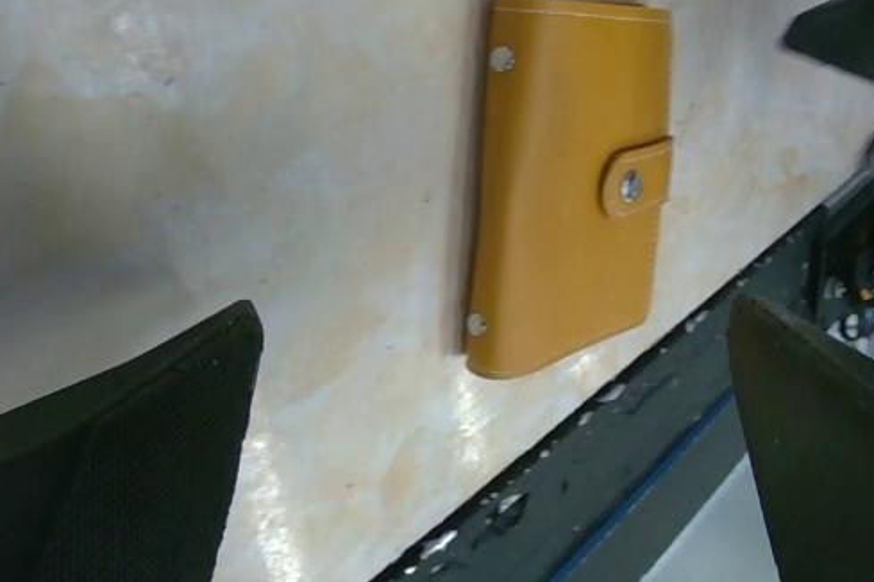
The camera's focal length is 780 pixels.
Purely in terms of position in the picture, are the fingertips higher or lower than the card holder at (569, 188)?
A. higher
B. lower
B. lower
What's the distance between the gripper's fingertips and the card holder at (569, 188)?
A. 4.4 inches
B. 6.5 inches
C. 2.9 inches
C. 2.9 inches
